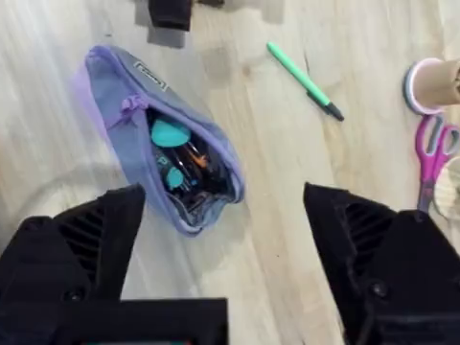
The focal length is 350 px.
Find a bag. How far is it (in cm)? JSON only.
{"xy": [133, 105], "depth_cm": 31.2}
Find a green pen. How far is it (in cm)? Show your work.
Position in the image: (318, 96)
Opposite edges: (268, 43), (341, 120)
Span in the image = √((341 - 268)² + (120 - 43)²) = 106 px
True span ≈ 14.3 cm
Distance = focal length · true span / span in the image = 350 · 14.3 / 106 = 47.2 cm
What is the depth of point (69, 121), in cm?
39.0
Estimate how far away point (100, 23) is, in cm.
39.0
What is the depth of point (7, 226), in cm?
38.3
